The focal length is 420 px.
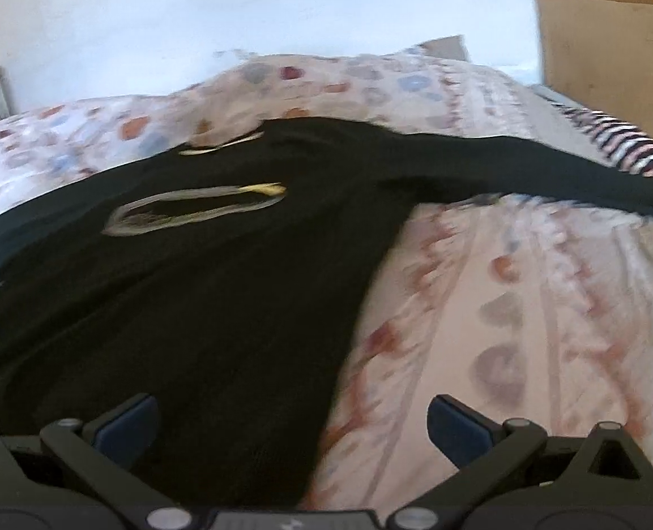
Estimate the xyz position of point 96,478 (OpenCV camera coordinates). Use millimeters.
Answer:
(-40, 37, 59)

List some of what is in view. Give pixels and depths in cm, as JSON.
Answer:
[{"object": "quilt", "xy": [543, 311], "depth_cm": 22.6}]

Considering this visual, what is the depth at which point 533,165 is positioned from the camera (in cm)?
42.5

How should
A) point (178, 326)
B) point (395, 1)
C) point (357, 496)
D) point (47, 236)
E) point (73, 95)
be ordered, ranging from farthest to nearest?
point (73, 95), point (395, 1), point (47, 236), point (178, 326), point (357, 496)

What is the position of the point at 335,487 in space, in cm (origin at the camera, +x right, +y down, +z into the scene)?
(0.5, 9.7, 16.6)

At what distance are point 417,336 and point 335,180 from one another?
26.0cm

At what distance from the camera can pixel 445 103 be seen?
599mm

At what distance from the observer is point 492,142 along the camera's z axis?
0.476 m

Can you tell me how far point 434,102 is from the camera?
0.614m

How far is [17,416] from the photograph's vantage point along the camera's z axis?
0.228 m

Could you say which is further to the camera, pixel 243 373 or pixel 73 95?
pixel 73 95

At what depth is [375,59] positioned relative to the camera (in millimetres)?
764

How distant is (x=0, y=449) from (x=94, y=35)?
1.851m

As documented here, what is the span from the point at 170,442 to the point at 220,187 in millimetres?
345

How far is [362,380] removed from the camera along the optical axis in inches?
8.51

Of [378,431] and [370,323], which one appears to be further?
[370,323]

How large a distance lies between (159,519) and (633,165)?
2.226 feet

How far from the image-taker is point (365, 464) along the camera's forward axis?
171 millimetres
